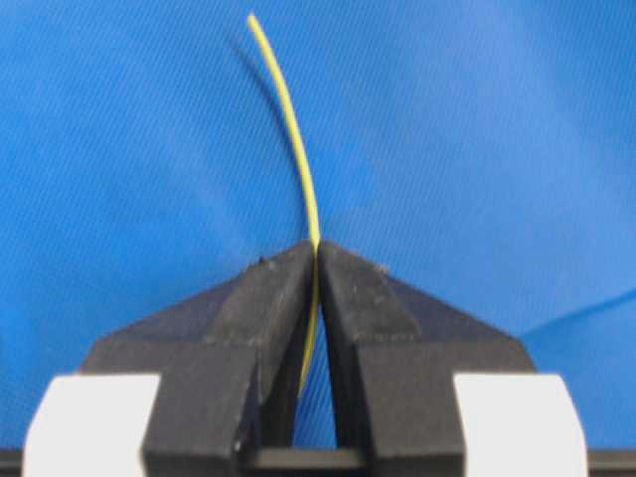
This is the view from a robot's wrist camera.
Question: How far is the spot at [385, 210] from me, looking through this camera? Report lengths in centimeters. Return JSON.
Answer: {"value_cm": 15.6}

Question: Quick one: the solder at pixel [301, 158] or the spot at [463, 324], which is farther out from the camera? Return JSON.
Answer: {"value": "solder at pixel [301, 158]"}

Question: Looking at this photo, what's the depth of the spot at [318, 114]? Report lengths in centimeters. Return JSON.
Answer: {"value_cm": 16.1}

Question: is the spot at [485, 57] nearer to camera compared to the spot at [50, 277]
Return JSON.
Answer: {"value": false}

Question: Camera-to-spot at [431, 49] range? Report lengths in centimeters. Return JSON.
Answer: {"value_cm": 16.4}

Question: Looking at this photo, what's the depth of the spot at [428, 216]? Report lengths in centimeters. Return JSON.
Answer: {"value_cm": 15.5}

